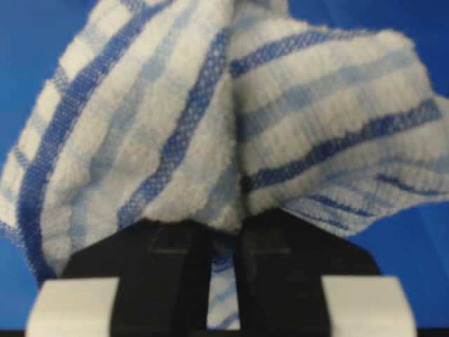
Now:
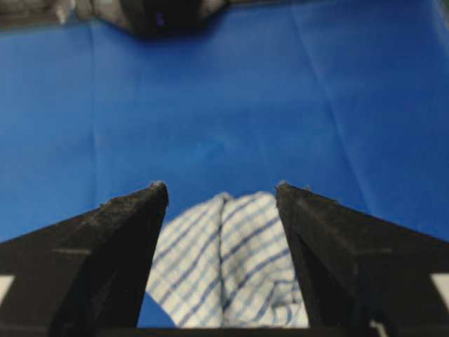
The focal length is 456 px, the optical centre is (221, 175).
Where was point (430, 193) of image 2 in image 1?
out of view
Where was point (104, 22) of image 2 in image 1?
out of view
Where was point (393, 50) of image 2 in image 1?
out of view
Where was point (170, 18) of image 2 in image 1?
out of view
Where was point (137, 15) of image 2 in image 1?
out of view
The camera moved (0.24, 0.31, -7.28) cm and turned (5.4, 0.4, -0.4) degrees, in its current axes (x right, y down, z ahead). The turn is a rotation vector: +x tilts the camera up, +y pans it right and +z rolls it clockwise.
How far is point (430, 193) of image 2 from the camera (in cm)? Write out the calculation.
In image 1: out of view, so can't triangulate
Depth: about 46.3 cm
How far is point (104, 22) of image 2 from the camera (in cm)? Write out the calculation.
In image 1: out of view, so can't triangulate
Depth: about 66.0 cm
